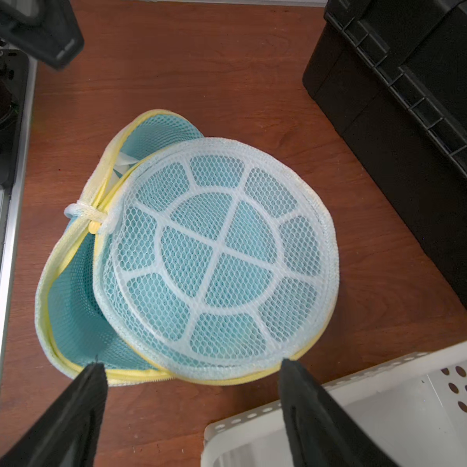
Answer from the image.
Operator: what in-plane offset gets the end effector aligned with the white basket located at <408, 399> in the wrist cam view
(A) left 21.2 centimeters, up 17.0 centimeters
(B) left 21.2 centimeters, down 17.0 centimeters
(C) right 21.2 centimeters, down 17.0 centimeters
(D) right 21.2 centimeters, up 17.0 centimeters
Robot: C
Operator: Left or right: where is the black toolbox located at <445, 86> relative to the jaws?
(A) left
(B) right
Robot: B
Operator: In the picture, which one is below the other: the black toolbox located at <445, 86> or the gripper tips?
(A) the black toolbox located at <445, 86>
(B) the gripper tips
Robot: B
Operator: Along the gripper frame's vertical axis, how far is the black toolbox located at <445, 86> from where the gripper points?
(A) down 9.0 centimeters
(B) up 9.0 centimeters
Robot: B
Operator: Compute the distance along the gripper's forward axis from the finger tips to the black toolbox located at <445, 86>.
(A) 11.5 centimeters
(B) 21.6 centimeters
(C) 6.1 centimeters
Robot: B
